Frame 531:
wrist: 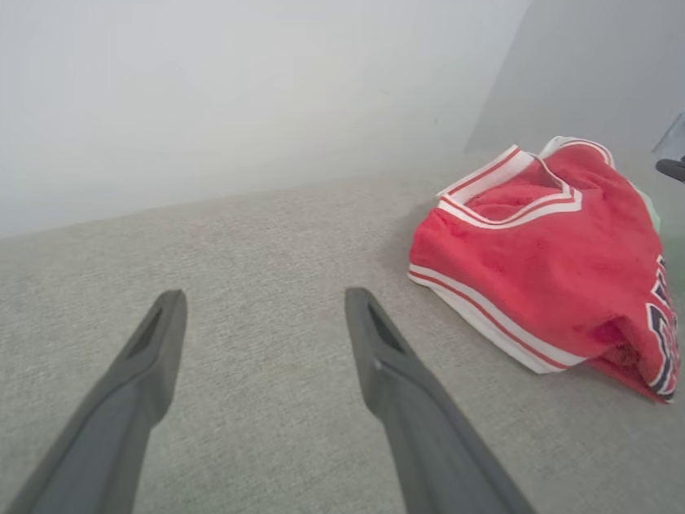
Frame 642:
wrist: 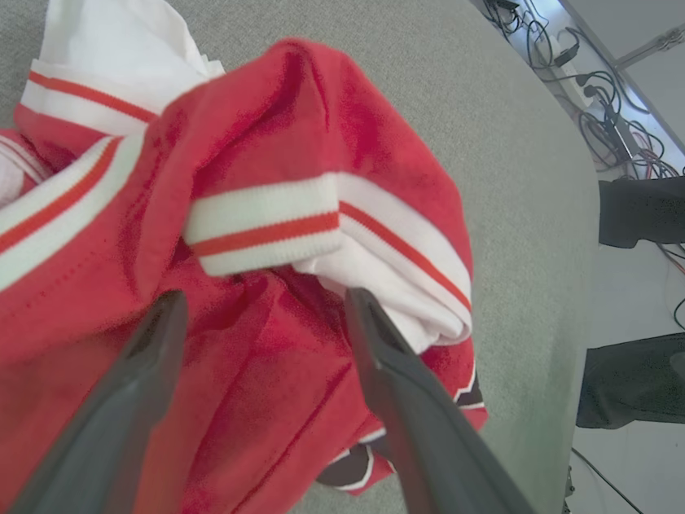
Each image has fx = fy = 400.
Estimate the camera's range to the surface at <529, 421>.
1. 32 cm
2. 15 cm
1

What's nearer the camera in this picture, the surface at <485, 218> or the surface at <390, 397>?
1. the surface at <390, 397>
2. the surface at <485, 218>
1

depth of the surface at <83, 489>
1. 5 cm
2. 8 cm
1

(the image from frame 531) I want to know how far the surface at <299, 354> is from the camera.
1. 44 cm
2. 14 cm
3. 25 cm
3

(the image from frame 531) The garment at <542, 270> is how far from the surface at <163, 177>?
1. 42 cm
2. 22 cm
1

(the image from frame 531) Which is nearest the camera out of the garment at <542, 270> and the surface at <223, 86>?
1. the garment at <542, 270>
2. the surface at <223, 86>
1

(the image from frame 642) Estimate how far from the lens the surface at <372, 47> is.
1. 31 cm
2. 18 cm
1

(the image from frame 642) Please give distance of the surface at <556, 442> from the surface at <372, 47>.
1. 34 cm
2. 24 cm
1

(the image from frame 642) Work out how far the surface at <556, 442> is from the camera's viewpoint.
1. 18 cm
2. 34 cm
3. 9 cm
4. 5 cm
2

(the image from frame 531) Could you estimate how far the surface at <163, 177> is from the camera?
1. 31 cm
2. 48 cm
2

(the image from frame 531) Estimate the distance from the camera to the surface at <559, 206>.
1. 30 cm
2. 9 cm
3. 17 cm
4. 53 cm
1

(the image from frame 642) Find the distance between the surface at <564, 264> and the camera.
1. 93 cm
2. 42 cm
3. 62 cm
2

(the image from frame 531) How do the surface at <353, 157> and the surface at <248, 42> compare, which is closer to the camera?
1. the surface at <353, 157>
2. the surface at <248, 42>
2

